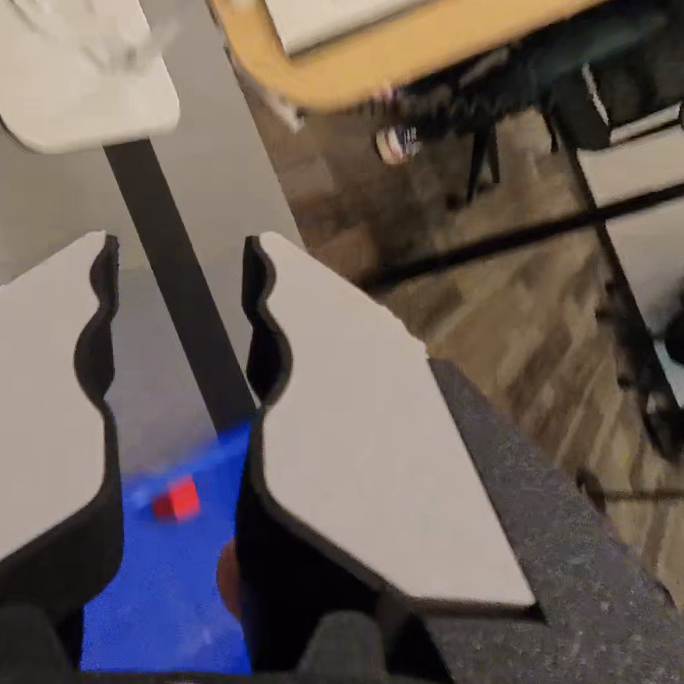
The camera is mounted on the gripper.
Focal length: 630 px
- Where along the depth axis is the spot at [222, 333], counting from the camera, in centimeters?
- 46.9 centimeters
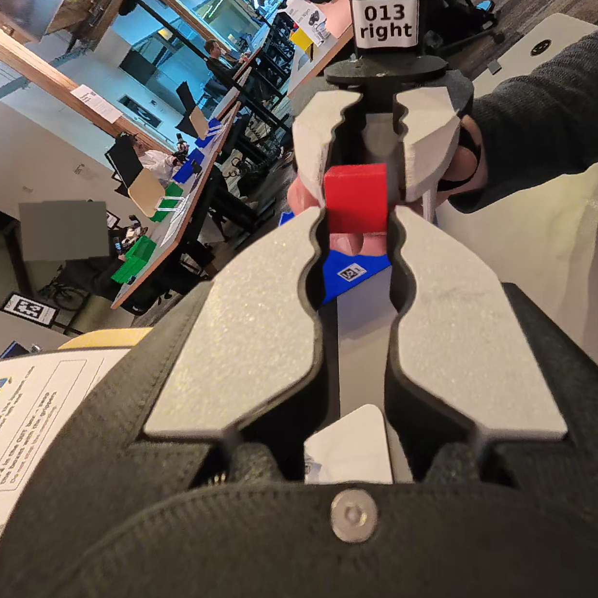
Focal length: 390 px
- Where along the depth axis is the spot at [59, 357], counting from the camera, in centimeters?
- 48.1 centimeters
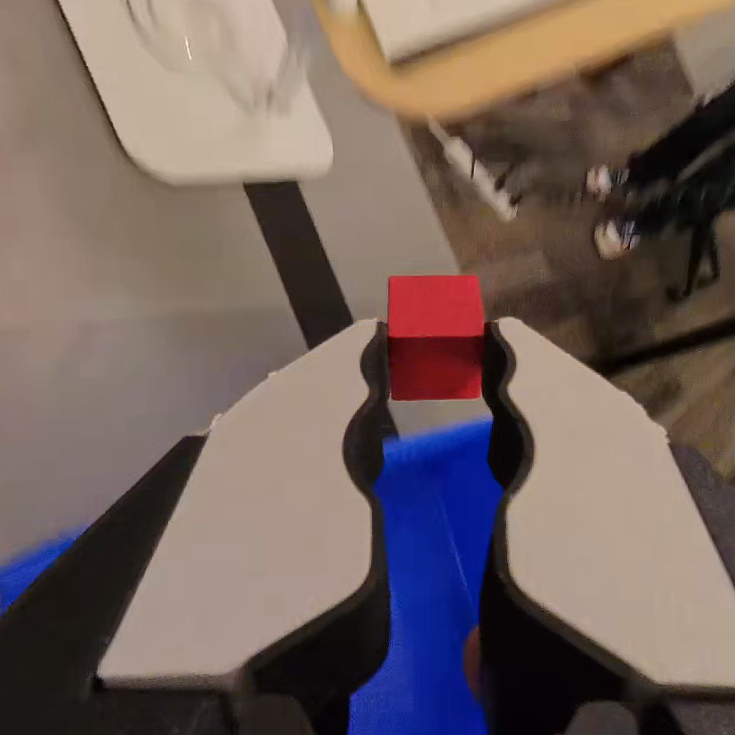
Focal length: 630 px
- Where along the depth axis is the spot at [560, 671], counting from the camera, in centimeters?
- 6.6 centimeters
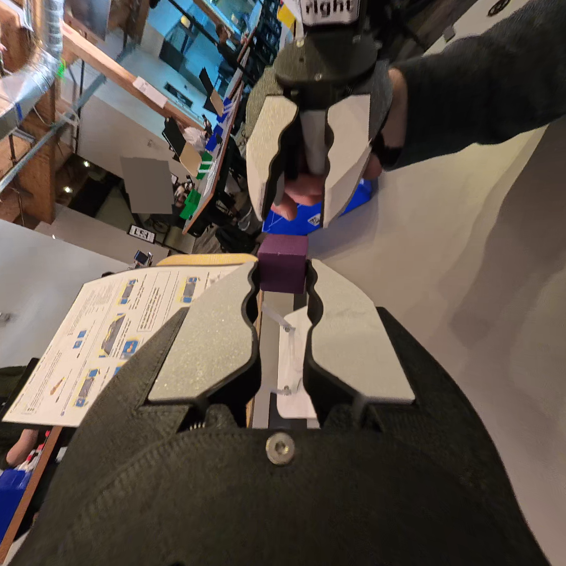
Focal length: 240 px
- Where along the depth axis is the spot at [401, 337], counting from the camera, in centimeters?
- 7.9 centimeters
